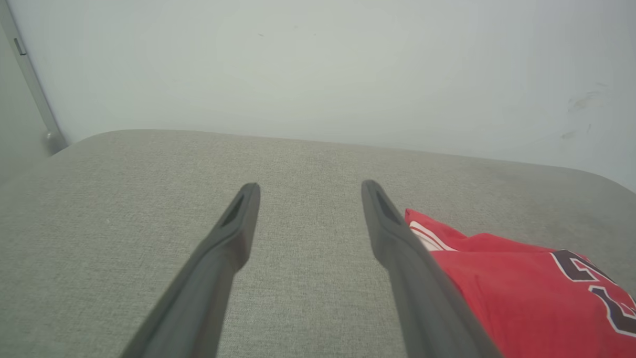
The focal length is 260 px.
[INFO] greater camera distance (pixel (471,288), pixel (80,149)): pixel (80,149)
[INFO] camera depth of pixel (415,323): 0.059 m
[INFO] estimated depth of pixel (466,193): 0.378 m
[INFO] camera range to pixel (387,318): 0.220 m
